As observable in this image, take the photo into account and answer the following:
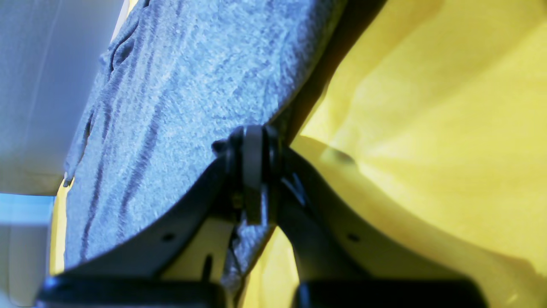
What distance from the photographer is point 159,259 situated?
5.1 cm

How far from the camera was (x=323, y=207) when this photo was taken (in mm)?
70

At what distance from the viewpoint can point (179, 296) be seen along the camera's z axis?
3.7cm

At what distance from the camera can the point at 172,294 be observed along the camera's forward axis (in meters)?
0.037

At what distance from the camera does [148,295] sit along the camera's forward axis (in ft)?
0.121

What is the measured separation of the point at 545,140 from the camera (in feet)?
0.235

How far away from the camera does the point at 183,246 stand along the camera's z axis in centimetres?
5.6

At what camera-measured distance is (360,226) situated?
6.4 cm
